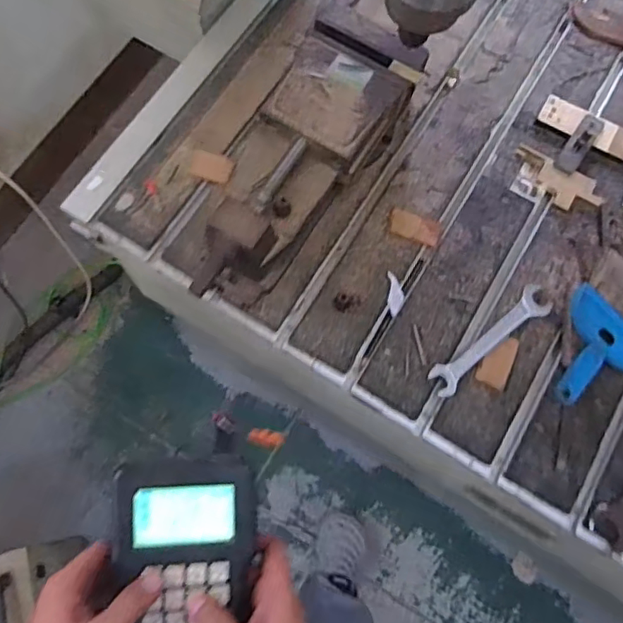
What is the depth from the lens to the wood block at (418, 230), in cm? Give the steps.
Edges: (389, 217), (441, 236)
Real size parallel to the image plane ~ 7.4 cm
Size in the image = sqrt((441 - 389)**2 + (236 - 217)**2) = 55 px
Focal length ~ 560 px
Distance = focal length * real size / size in the image = 560 * 7.4 / 55 = 75.3 cm
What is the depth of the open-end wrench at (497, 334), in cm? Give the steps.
Edges: (431, 379), (540, 287)
Real size parallel to the image plane ~ 17.8 cm
Size in the image = sqrt((540 - 431)**2 + (379 - 287)**2) = 143 px
Distance = focal length * real size / size in the image = 560 * 17.8 / 143 = 69.7 cm
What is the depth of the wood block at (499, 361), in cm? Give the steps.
Edges: (510, 338), (490, 388)
Real size parallel to the image plane ~ 6.7 cm
Size in the image = sqrt((510 - 490)**2 + (388 - 338)**2) = 54 px
Distance = focal length * real size / size in the image = 560 * 6.7 / 54 = 69.5 cm
